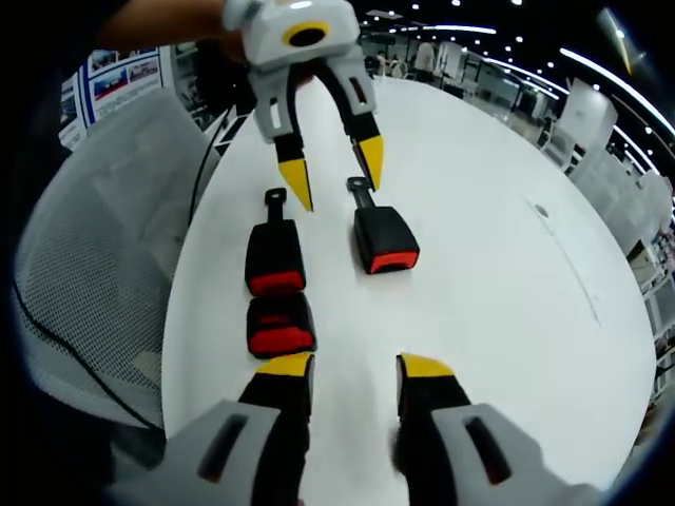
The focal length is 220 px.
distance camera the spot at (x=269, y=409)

About 6.2 centimeters.

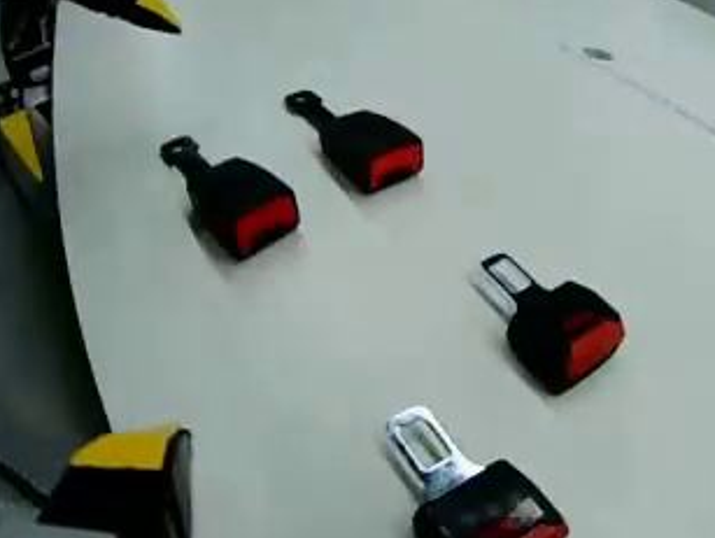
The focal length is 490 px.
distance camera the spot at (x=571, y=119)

About 40.3 centimeters.

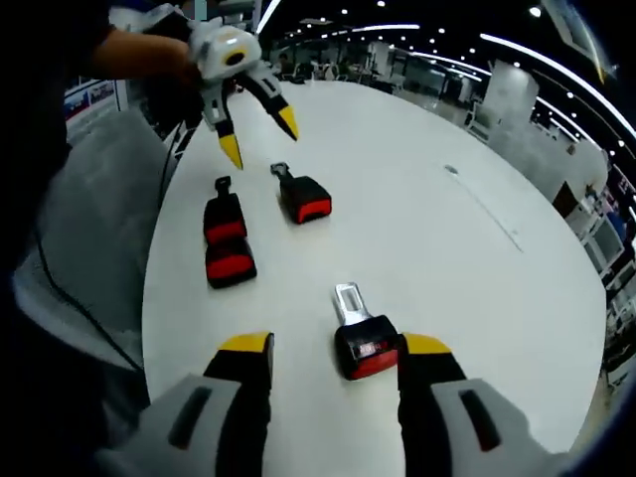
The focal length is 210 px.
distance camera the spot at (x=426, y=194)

About 33.2 centimeters.

